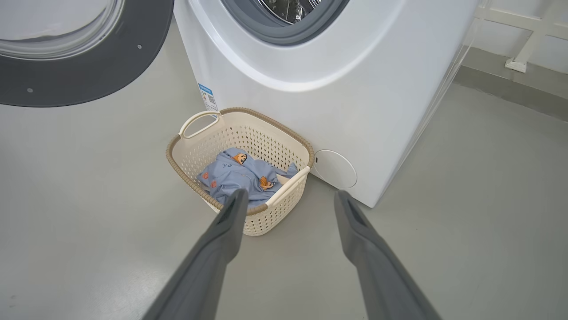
| proximity winner point (157, 140) vs point (142, 228) | Point (142, 228). |
| proximity winner point (491, 134) vs point (78, 74) | Point (78, 74). |
| proximity winner point (56, 146) vs point (395, 210) | Point (395, 210). |
| point (513, 129) depth estimate | 65.8 cm. |
| direct distance point (142, 228)–point (78, 74) | 32.3 cm. |
